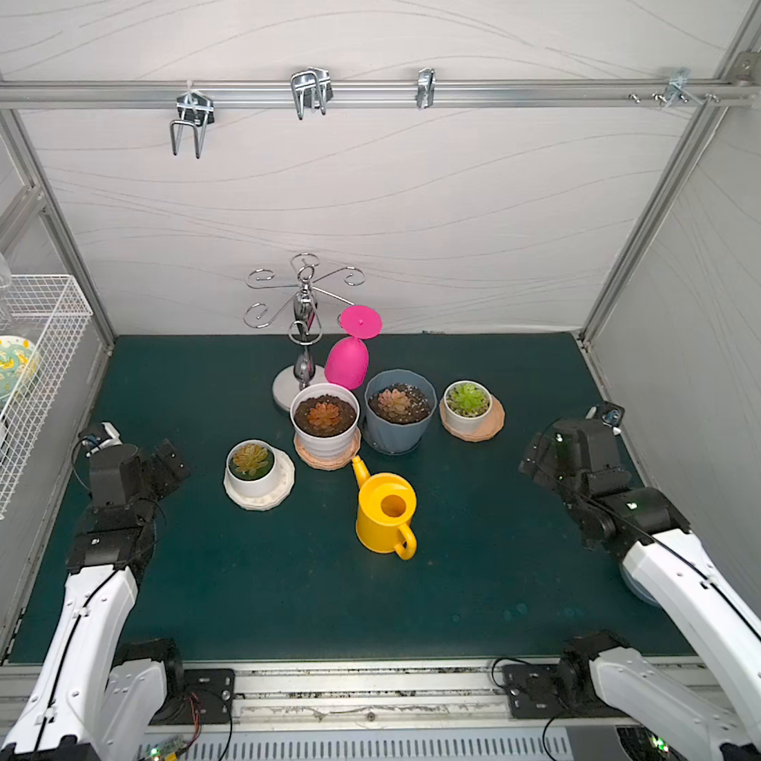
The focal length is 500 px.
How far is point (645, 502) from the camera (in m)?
0.552
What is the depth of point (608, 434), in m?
0.592
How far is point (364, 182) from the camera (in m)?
0.963
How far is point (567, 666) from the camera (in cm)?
66.6
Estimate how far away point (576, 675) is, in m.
0.661
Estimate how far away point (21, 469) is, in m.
0.632
